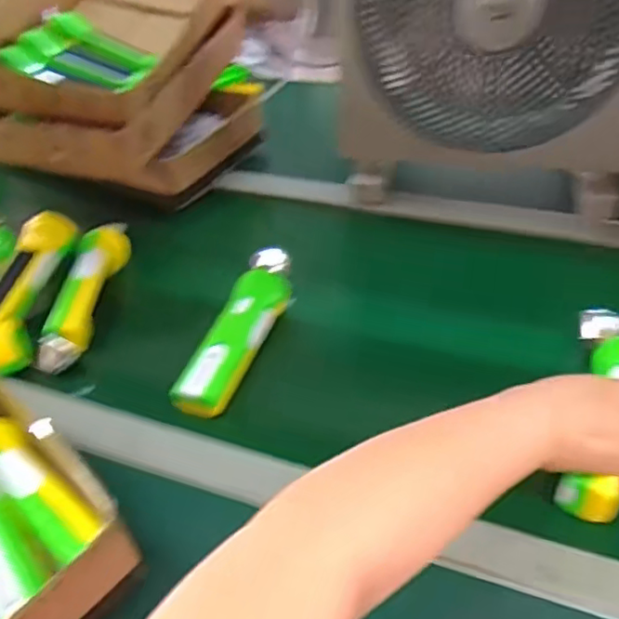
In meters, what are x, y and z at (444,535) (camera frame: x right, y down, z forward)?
(0.067, 0.112, 0.303)

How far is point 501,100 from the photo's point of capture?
2.403 ft

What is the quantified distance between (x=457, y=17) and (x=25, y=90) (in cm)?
50.9

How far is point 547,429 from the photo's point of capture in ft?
1.24

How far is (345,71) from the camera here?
76.1cm

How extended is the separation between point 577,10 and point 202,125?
1.703ft

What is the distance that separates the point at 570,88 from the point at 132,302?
570mm

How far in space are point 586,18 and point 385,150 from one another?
0.870 ft

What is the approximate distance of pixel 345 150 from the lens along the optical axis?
804 millimetres

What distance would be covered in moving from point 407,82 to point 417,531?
23.93 inches

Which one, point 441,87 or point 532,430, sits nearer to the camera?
point 532,430

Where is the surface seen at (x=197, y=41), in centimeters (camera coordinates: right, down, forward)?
(-15.3, -36.7, 83.9)

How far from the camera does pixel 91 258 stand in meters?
0.68

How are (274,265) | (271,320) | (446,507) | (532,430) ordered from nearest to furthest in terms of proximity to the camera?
(446,507)
(532,430)
(271,320)
(274,265)

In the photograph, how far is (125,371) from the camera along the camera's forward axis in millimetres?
677

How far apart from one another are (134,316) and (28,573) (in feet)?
1.18

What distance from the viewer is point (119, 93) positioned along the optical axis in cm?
71.0

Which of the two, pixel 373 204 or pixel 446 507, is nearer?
pixel 446 507

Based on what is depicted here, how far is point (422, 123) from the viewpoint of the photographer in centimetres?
76.9

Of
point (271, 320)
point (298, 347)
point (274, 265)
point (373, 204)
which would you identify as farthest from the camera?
point (298, 347)

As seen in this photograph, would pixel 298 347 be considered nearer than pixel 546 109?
No

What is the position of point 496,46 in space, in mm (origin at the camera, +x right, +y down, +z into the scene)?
(209, -293, 684)

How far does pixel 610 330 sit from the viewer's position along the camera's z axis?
563 millimetres
